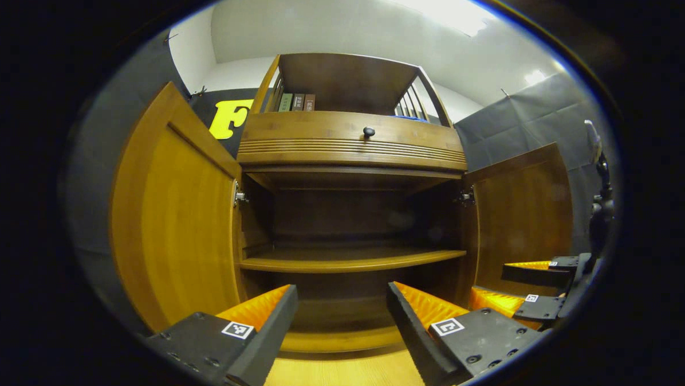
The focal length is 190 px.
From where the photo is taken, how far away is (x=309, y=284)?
0.636m

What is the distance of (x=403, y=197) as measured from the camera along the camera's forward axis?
28.61 inches

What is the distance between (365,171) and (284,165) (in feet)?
0.559

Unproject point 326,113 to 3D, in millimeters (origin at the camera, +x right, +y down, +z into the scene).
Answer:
(-38, -218, 402)

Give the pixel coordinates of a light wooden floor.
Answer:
[340,380]

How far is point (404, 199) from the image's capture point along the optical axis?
0.726 m

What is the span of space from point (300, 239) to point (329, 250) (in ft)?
0.555

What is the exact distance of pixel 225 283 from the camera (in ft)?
0.745

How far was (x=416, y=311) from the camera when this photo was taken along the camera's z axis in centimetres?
8.7

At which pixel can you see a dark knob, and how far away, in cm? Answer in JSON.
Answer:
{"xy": [369, 131], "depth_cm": 37.4}

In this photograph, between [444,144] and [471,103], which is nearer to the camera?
[444,144]

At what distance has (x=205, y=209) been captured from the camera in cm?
20.2

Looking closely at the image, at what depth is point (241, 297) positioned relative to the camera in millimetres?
274

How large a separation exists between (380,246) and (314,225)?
0.267 meters

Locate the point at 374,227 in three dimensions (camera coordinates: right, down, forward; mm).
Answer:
(126, 153, 702)

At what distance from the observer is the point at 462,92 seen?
1.736 m

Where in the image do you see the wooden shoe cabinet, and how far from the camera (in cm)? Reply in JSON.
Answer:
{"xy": [351, 151], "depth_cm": 37.9}

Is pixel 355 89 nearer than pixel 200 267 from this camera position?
No

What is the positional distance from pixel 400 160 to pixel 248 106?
0.929 m
